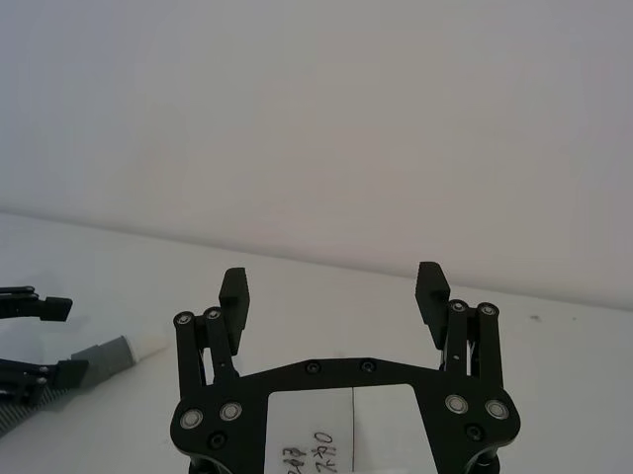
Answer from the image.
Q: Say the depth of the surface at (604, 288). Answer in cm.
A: ~36.9 centimeters
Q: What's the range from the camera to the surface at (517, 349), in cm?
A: ~32.4 centimeters
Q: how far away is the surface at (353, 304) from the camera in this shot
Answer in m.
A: ~0.361 meters
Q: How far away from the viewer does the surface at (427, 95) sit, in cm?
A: ~32.6 centimeters
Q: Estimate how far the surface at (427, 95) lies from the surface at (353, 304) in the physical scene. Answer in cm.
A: ~19.5 centimeters
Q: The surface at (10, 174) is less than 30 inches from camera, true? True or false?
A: true
